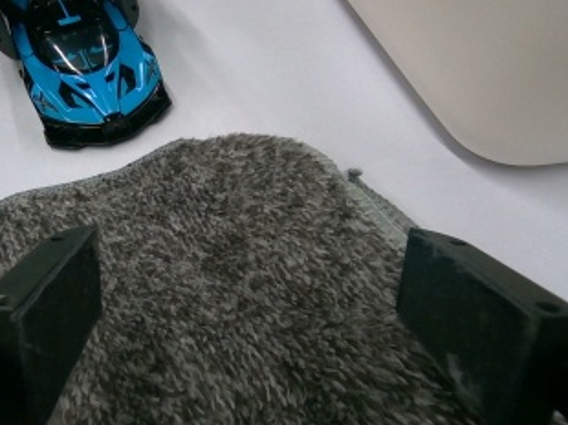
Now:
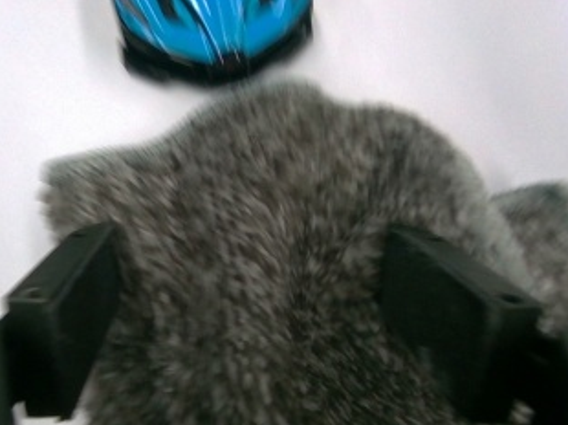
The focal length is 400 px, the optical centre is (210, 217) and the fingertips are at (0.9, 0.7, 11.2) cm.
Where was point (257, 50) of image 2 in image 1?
[130, 109]
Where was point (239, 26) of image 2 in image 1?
[115, 100]
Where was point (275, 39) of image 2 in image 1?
[140, 102]
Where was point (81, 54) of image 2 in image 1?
[20, 145]
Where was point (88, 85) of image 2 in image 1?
[27, 163]
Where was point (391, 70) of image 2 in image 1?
[234, 117]
